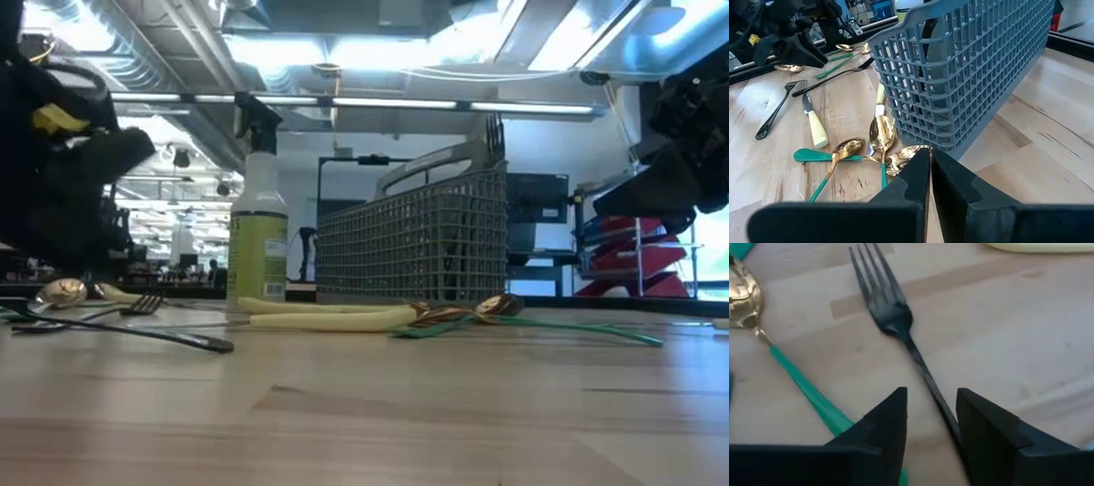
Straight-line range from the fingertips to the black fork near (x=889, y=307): 8 cm.
